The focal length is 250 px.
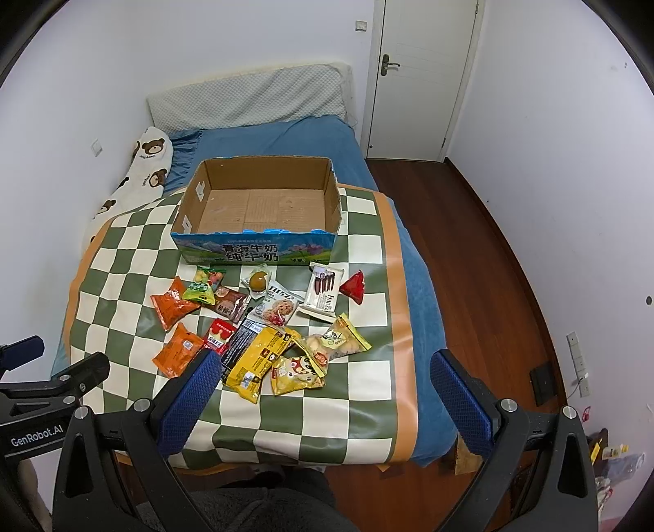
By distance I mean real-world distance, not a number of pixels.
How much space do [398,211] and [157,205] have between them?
5.057ft

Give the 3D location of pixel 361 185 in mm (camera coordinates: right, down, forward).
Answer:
(175, -437, 1155)

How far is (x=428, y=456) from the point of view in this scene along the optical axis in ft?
1.175

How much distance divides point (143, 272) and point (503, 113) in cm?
219.9

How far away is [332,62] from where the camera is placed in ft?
4.194

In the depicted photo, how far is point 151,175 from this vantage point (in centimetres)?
113.9

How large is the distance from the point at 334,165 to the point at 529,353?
1.660m

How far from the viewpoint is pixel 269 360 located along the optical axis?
0.423 m

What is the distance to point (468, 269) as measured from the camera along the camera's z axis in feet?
4.865

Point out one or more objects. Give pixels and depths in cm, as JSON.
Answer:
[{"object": "cardboard box", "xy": [261, 206], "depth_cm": 60.5}]

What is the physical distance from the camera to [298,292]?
510 mm

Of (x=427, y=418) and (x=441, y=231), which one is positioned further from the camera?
(x=441, y=231)

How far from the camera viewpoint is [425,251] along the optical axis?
1.542 meters

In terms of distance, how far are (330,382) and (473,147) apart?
2177 mm

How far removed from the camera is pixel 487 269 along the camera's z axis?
58.89 inches

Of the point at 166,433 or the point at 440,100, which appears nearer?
the point at 166,433

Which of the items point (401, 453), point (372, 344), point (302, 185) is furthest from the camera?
point (302, 185)

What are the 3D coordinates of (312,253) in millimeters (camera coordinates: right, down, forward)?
(-25, -47, 503)
